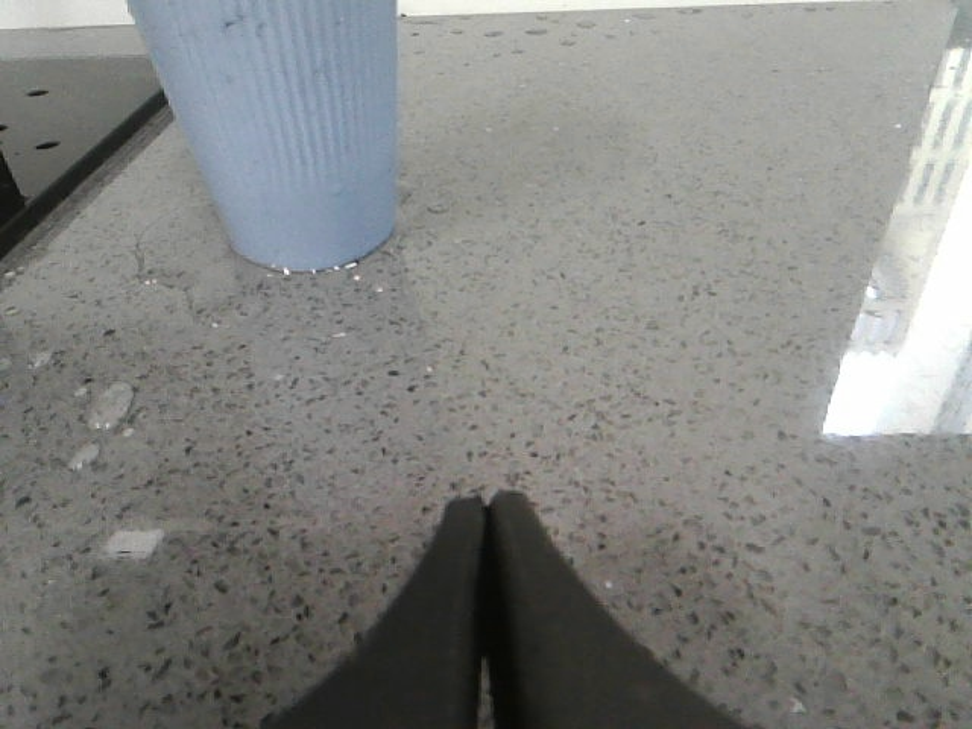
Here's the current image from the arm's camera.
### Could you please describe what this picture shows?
A pale blue, ribbed container stands on a shiny, speckled grey surface, with part of a dark object at the left edge and dark gripper fingers at the bottom.

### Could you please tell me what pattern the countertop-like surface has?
Dark and light speckles

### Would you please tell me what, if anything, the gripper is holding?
The gripper does not appear to be holding anything.

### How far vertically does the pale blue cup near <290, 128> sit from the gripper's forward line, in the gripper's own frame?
The pale blue cup near <290, 128> is 5.5 centimeters up.

